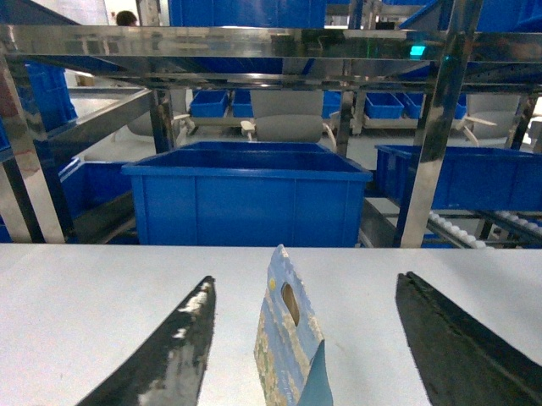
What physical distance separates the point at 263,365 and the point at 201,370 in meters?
0.300

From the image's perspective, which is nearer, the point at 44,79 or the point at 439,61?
the point at 439,61

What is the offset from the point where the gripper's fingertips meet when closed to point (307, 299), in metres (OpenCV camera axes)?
(0.013, 0.049, 0.173)

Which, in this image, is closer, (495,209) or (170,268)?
(170,268)

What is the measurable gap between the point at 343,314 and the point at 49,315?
398 millimetres

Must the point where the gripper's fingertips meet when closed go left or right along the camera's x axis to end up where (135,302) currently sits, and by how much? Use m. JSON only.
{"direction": "left", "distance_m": 0.214}

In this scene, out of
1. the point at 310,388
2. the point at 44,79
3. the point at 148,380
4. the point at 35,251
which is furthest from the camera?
the point at 44,79

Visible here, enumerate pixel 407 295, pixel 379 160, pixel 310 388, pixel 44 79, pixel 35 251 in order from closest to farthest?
1. pixel 407 295
2. pixel 310 388
3. pixel 35 251
4. pixel 44 79
5. pixel 379 160

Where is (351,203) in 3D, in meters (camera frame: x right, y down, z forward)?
(0.136, -0.013, 0.651)

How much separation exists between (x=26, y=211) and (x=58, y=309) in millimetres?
241

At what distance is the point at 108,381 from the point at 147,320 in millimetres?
432

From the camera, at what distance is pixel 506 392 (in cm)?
6.3

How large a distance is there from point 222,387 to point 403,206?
416mm

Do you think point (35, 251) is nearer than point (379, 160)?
Yes

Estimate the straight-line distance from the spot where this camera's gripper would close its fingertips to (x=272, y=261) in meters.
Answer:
0.242

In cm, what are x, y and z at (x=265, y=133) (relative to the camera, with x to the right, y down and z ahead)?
(-7.9, -42.2, 186.8)

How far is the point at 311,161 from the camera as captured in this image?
963 millimetres

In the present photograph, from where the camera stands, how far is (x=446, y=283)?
0.528 meters

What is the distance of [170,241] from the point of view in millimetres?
669

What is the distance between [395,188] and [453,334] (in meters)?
1.062

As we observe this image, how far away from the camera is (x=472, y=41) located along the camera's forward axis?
454 mm

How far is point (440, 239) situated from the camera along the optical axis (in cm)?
89.1

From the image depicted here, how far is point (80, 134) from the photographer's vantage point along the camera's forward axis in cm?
75.6

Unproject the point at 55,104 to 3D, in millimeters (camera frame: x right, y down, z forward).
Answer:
(-515, -243, 775)

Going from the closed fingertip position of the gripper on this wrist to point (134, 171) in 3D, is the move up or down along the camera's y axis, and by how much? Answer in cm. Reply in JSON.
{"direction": "up", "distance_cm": 9.4}

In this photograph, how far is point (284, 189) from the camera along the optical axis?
63.6 cm

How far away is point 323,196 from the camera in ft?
2.112
